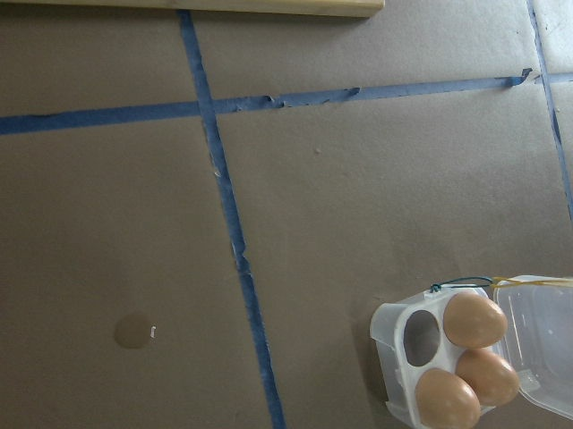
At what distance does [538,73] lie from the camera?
461 millimetres

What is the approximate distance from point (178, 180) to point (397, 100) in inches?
8.11

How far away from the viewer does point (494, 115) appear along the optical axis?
423 millimetres

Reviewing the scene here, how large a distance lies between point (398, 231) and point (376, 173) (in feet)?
0.175

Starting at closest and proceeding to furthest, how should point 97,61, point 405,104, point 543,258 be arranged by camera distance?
point 97,61
point 405,104
point 543,258

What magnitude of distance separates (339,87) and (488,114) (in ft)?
0.588

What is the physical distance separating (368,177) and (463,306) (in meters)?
0.126

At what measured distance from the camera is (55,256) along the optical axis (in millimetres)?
238

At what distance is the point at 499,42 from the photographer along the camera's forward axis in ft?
1.424

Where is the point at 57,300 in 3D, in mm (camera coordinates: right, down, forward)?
(-131, 48, 237)

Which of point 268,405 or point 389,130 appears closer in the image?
point 268,405

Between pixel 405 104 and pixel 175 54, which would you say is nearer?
pixel 175 54

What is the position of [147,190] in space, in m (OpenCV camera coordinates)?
(-0.089, -0.017, 0.264)

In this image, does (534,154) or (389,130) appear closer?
(389,130)

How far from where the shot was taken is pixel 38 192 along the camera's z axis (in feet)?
0.777

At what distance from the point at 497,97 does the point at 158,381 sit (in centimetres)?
40.7

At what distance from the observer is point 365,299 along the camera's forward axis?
1.096ft

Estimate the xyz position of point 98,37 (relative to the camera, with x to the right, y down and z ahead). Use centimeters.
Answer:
(-11.6, -11.2, 25.7)

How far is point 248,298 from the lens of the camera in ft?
0.950

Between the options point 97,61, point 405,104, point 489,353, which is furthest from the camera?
point 405,104

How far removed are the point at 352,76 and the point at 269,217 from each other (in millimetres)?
141

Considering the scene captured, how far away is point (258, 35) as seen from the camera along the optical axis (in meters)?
0.307

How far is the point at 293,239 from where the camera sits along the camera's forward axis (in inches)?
12.17
